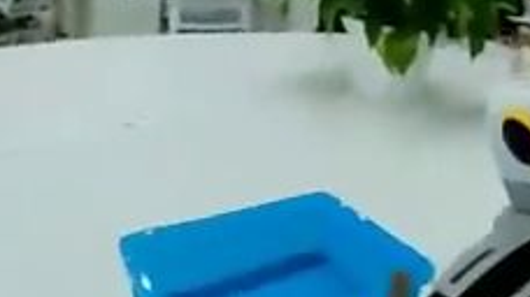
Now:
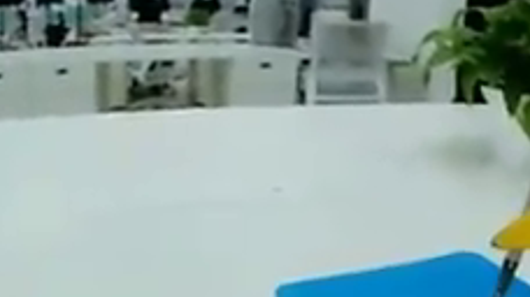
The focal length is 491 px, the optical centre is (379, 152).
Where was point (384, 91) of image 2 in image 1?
[248, 19]
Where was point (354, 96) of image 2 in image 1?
[217, 24]
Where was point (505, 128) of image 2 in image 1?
[364, 59]
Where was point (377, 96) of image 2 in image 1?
[241, 24]
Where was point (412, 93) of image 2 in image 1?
[274, 22]
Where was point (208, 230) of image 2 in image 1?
[59, 176]
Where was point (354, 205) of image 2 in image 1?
[207, 141]
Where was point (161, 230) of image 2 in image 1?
[14, 179]
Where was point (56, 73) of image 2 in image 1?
out of view
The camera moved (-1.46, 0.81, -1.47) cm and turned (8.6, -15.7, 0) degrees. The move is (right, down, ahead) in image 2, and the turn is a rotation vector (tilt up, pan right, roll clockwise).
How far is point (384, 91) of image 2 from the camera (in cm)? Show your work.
In image 1: (248, 19)
Lens distortion: too large to triangulate
Depth ≈ 317.1 cm
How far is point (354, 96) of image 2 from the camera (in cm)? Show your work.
In image 1: (217, 24)
Lens distortion: too large to triangulate
Depth ≈ 310.1 cm
